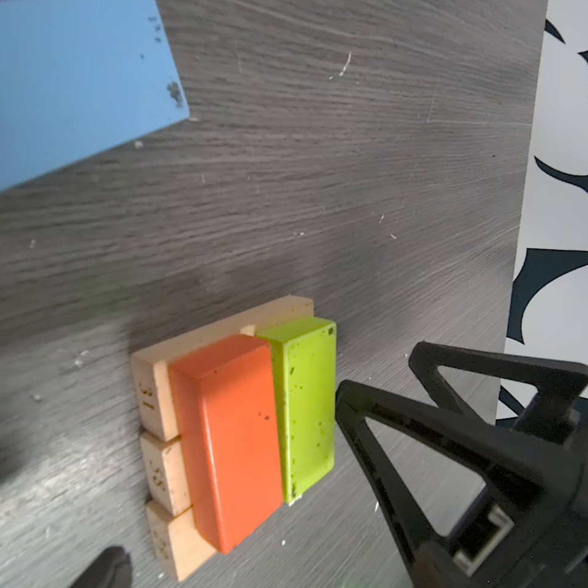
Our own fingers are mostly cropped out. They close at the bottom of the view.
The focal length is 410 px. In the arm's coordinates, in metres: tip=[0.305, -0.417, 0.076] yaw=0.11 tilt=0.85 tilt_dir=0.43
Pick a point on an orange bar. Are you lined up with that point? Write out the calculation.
Orange bar: at (232, 445)
Spot straight below the gripper: (131, 476)
Gap right in the image ≈ 0.017 m
Gap up in the image ≈ 0.015 m
Image right, in the arm's axes = (cos(yaw), sin(yaw)) = (cos(0.11), sin(0.11)) = (0.994, 0.110)
Image up, in the arm's axes = (-sin(yaw), cos(yaw)) = (-0.110, 0.994)
Move = gap right · image right + gap up · image up = 0.017 · (0.994, 0.110) + 0.015 · (-0.110, 0.994) = (0.015, 0.017) m
Target = tip + move = (0.305, -0.417) + (0.015, 0.017) = (0.320, -0.400) m
Length of the move = √(0.015² + 0.017²) = 0.023 m
Lined up (within 0.02 m)? 0.023 ≥ 0.02, so no
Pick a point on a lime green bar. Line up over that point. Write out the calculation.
Lime green bar: at (304, 400)
Spot straight below the gripper: (131, 476)
Gap right in the image ≈ 0.048 m
Gap up in the image ≈ 0.020 m
Image right, in the arm's axes = (cos(yaw), sin(yaw)) = (cos(0.11), sin(0.11)) = (0.994, 0.110)
Image up, in the arm's axes = (-sin(yaw), cos(yaw)) = (-0.110, 0.994)
Move = gap right · image right + gap up · image up = 0.048 · (0.994, 0.110) + 0.020 · (-0.110, 0.994) = (0.046, 0.025) m
Target = tip + move = (0.305, -0.417) + (0.046, 0.025) = (0.351, -0.392) m
Length of the move = √(0.046² + 0.025²) = 0.052 m
Lined up to begin with (within 0.02 m)? 0.052 ≥ 0.02, so no
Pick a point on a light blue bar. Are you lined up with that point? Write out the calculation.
Light blue bar: at (24, 86)
Spot straight below the gripper: (131, 476)
Gap right in the image ≈ -0.025 m
Gap up in the image ≈ 0.099 m
Image right, in the arm's axes = (cos(yaw), sin(yaw)) = (cos(0.11), sin(0.11)) = (0.994, 0.110)
Image up, in the arm's axes = (-sin(yaw), cos(yaw)) = (-0.110, 0.994)
Move = gap right · image right + gap up · image up = -0.025 · (0.994, 0.110) + 0.099 · (-0.110, 0.994) = (-0.036, 0.096) m
Target = tip + move = (0.305, -0.417) + (-0.036, 0.096) = (0.269, -0.321) m
Length of the move = √((-0.036)² + 0.096²) = 0.103 m
Lined up (within 0.02 m)? 0.103 ≥ 0.02, so no
